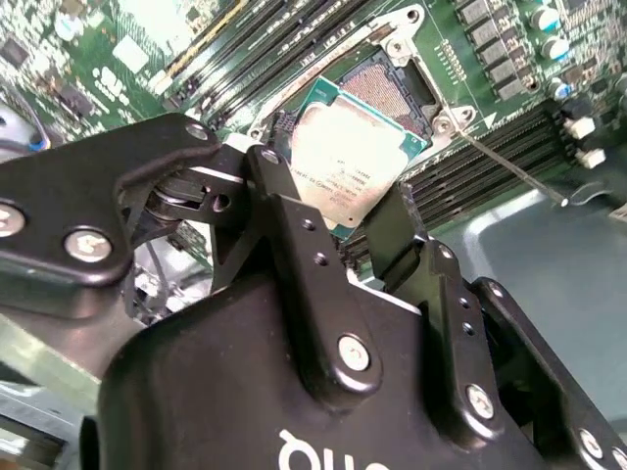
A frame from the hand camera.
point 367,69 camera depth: 18.3 cm
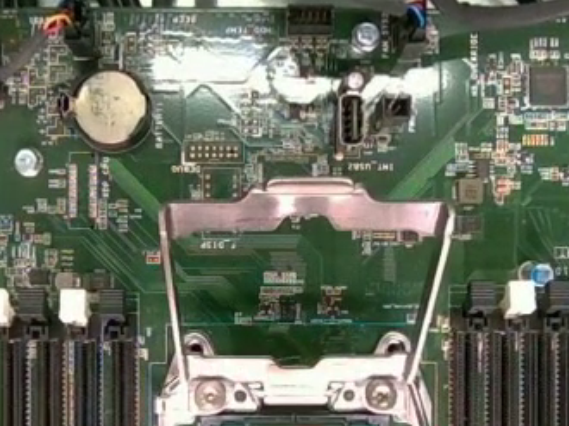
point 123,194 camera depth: 19.3 cm
